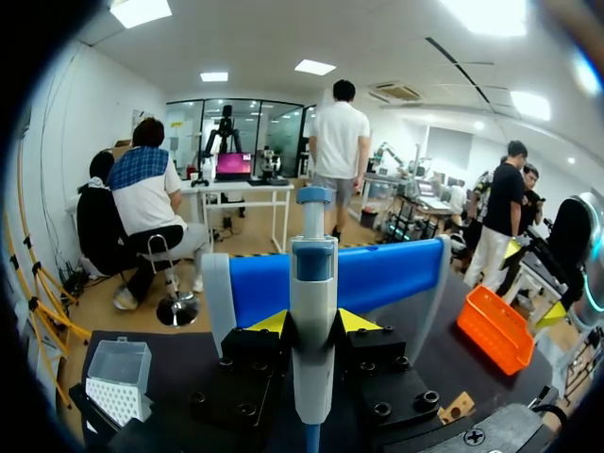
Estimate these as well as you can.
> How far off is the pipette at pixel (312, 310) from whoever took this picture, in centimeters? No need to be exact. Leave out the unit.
9
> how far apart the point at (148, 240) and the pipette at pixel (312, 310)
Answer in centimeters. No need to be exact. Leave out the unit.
99
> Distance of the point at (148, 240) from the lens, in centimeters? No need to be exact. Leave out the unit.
71
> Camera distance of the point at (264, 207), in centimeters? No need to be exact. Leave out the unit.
324
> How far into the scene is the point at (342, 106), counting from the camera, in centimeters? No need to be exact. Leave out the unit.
144
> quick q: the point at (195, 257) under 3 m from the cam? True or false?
true
